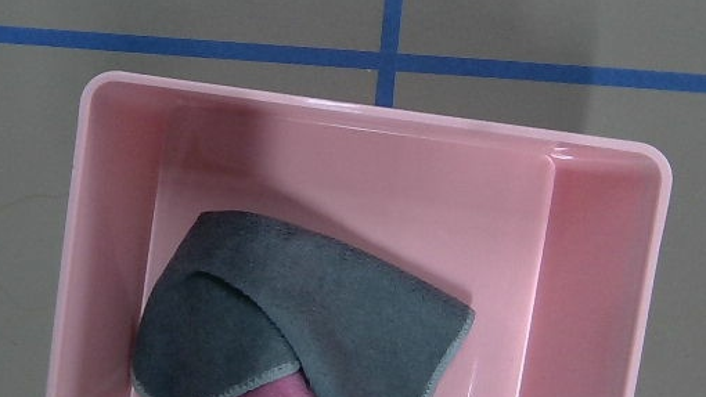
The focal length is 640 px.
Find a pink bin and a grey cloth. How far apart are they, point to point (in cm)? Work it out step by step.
Pink bin: pixel (532, 224), depth ≈ 35.9 cm
Grey cloth: pixel (260, 298), depth ≈ 33.4 cm
Offset in the image plane ≈ 15.5 cm
Depth offset = 35.9 - 33.4 = 2.5 cm
Distance = √(offset in the image plane² + depth offset²) = √(15.5² + 2.5²) = 15.7 cm
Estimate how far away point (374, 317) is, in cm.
36.1
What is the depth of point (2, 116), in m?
0.378
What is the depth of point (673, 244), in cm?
35.7
